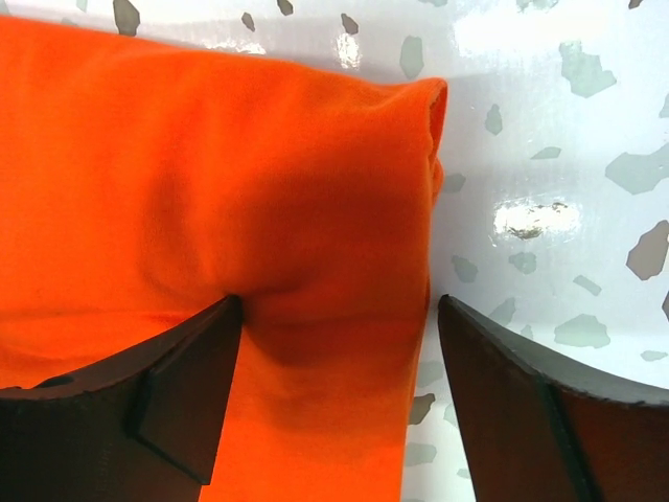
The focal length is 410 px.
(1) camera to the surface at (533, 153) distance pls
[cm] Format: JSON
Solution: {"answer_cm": 13}
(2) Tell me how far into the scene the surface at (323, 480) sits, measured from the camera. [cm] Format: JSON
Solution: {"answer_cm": 17}
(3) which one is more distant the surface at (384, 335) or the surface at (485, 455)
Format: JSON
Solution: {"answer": "surface at (384, 335)"}
